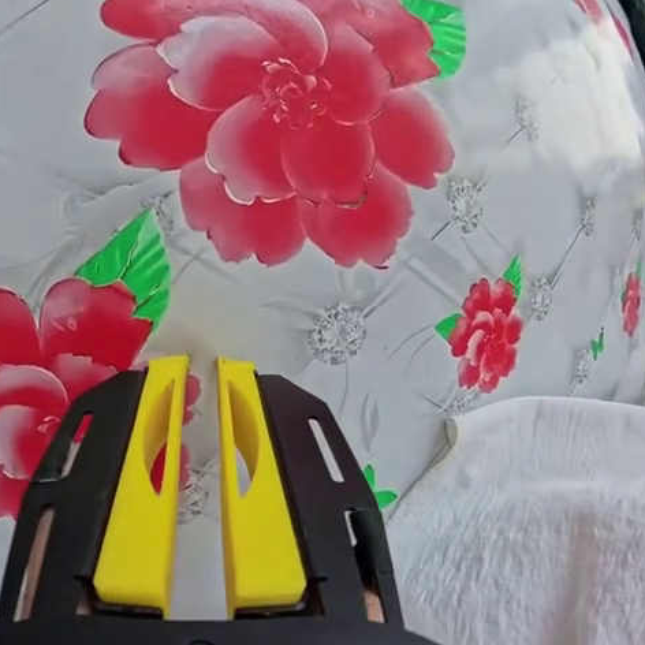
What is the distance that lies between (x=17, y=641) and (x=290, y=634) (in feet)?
0.139

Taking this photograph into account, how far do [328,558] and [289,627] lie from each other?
0.019 metres

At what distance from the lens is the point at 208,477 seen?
0.581 feet

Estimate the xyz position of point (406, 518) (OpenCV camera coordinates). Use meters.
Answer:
(0.064, 0.129, 0.243)

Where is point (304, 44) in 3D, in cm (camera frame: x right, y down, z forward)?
(0.0, -14.3, 17.3)

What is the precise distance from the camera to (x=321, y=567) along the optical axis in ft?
0.207

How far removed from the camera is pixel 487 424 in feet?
0.875

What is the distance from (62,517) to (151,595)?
0.081 feet

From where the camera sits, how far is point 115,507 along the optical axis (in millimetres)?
62

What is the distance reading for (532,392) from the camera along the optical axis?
296 millimetres

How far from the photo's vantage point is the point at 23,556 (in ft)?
0.152

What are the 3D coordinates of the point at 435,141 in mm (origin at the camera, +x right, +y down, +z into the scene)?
(72, -106, 218)

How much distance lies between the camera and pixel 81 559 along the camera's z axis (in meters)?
0.050

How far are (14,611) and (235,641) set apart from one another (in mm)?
40

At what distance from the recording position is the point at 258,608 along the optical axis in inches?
2.20

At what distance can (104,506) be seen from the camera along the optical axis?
0.061 meters

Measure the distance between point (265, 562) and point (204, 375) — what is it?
11.8 centimetres
